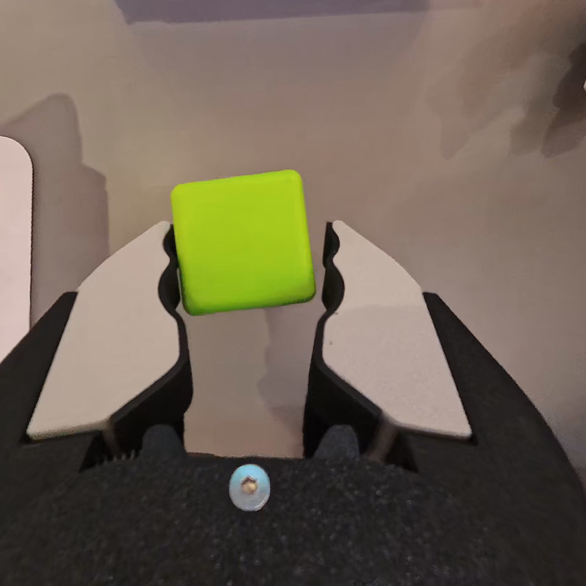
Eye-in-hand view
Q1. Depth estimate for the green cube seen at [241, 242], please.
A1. 10.1 centimeters.

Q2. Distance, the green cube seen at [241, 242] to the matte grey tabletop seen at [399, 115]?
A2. 23.1 centimeters.

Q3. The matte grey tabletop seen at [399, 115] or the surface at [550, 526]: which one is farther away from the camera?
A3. The matte grey tabletop seen at [399, 115].

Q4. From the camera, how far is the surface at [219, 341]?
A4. 27.2 centimeters.

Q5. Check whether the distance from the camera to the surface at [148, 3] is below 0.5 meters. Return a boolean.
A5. True

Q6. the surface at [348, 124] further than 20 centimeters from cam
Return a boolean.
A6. True

